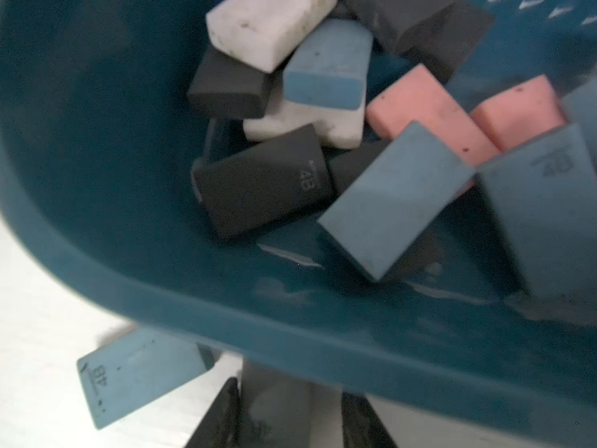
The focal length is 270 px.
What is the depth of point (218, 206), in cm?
9.4
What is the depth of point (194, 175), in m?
0.093
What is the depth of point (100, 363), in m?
0.097
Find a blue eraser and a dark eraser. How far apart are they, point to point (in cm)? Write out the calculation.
Blue eraser: at (327, 69), depth ≈ 8.1 cm
Dark eraser: at (267, 181), depth ≈ 9.1 cm
Offset in the image plane ≈ 3.5 cm
Depth offset = 9.1 - 8.1 = 1.0 cm
Total distance = √(offset in the image plane² + depth offset²) = √(3.5² + 1.0²) = 3.6 cm
